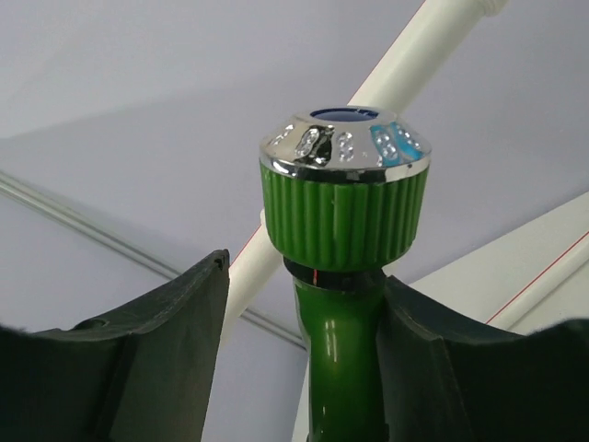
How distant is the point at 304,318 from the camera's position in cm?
11.2

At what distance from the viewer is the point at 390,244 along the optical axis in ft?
0.33

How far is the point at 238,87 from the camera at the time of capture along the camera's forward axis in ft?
1.67

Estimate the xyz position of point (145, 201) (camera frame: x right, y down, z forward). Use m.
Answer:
(-0.304, -0.039, 0.727)

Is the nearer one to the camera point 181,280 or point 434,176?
point 181,280

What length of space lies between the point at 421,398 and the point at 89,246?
2.919ft

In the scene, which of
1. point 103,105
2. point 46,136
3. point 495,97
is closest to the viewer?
point 495,97

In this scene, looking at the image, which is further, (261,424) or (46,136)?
(261,424)

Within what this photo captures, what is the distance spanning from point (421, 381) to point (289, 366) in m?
0.92

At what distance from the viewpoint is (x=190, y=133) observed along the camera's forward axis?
58.2 centimetres

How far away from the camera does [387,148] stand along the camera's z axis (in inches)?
3.66

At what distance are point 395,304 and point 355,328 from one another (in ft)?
0.06

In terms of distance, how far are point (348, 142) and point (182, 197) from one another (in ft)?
2.12

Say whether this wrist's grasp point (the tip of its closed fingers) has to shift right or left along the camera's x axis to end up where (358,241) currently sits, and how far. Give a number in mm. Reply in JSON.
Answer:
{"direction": "right", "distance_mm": 19}

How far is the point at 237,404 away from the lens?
0.81 metres

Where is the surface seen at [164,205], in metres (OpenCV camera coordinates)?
(-0.265, -0.030, 0.725)

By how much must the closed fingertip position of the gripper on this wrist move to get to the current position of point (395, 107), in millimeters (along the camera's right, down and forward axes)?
(49, -71, 18)

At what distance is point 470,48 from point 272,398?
808 millimetres

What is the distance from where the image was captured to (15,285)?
0.70 meters

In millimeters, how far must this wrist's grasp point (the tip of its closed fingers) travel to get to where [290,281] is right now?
671

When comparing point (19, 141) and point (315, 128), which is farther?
point (19, 141)

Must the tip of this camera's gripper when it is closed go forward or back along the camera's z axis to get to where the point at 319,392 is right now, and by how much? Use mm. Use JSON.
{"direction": "back", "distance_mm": 45}

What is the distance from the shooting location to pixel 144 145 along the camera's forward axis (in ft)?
2.05

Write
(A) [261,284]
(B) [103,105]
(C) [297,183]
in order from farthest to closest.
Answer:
1. (B) [103,105]
2. (A) [261,284]
3. (C) [297,183]

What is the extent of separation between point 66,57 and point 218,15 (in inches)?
10.46

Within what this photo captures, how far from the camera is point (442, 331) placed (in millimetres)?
72

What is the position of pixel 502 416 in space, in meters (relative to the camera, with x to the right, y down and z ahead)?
(0.028, 0.027, 0.048)
